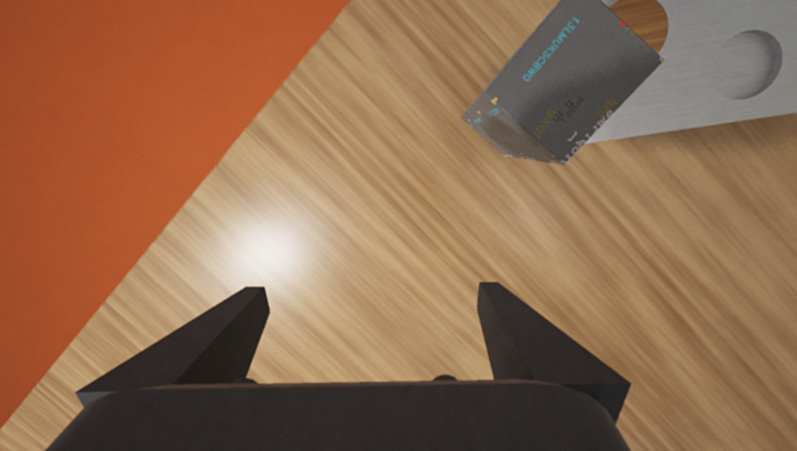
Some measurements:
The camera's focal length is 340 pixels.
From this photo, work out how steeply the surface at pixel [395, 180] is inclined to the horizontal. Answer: 0 degrees
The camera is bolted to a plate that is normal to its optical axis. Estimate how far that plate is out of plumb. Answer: 76 degrees
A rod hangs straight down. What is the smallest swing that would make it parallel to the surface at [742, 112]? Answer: 90 degrees
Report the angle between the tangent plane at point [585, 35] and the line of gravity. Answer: 90 degrees
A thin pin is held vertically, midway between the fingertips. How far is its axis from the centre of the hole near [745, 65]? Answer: 9 inches
